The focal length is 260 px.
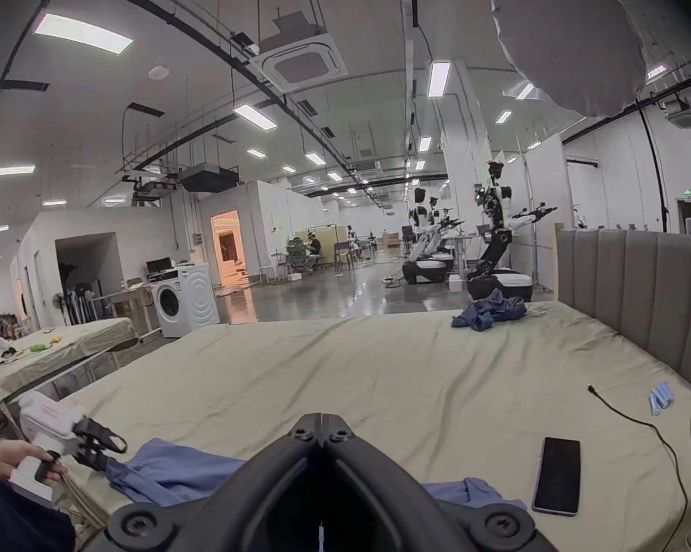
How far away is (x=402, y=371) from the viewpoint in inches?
26.31

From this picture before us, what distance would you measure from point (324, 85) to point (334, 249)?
475.4 centimetres

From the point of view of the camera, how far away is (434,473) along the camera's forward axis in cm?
31.3

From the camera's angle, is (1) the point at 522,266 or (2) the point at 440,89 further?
(2) the point at 440,89

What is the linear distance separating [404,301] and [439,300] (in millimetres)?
451

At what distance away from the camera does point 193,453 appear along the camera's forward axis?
14.53 inches

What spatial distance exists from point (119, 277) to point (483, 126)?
33.621 ft

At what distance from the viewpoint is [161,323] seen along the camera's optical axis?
2739mm

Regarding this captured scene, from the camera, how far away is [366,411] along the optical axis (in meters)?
0.505

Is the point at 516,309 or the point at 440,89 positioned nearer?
the point at 516,309

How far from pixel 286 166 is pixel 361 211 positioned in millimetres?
2960

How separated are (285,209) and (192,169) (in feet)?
10.628

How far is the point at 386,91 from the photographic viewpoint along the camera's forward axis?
640.5cm

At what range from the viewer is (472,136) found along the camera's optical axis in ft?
17.896

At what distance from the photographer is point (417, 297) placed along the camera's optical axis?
348.0 centimetres

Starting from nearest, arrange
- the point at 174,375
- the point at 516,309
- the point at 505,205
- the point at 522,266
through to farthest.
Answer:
the point at 174,375, the point at 516,309, the point at 505,205, the point at 522,266

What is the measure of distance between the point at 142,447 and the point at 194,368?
0.452m

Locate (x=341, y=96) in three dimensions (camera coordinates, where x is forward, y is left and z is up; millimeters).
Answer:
(6599, -1, 5235)

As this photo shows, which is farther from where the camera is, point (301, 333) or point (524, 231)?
point (524, 231)

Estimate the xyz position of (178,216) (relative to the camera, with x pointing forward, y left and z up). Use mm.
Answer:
(7174, 5232, 2036)

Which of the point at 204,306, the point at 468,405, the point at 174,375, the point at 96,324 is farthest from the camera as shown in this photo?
the point at 204,306

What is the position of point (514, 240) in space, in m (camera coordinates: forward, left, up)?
(3.717, -2.712, 0.636)

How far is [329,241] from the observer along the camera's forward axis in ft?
25.388
